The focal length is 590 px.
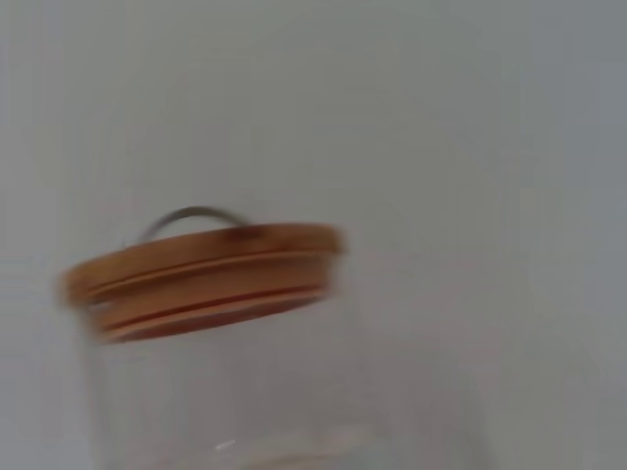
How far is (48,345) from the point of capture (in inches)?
14.00

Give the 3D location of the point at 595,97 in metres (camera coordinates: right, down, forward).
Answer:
(0.174, -0.088, 0.379)

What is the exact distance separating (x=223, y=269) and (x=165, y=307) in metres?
0.031

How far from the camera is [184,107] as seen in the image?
15.12 inches

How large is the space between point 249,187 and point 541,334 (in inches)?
8.23

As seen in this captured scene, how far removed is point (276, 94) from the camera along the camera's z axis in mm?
387

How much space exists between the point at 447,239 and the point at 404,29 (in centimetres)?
14.1

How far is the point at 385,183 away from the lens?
1.260 feet

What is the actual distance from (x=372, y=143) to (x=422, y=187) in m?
0.043

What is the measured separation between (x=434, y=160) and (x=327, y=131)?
0.236 ft

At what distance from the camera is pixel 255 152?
1.253 feet

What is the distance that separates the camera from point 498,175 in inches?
15.32

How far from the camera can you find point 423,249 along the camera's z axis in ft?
1.251

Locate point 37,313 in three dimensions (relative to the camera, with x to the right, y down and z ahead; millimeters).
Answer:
(-169, 46, 359)

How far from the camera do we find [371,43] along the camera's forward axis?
15.41 inches

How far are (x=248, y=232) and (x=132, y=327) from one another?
67 millimetres

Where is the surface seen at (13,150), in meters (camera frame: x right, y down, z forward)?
(-0.192, -0.054, 0.375)

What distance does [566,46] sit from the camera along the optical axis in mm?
387
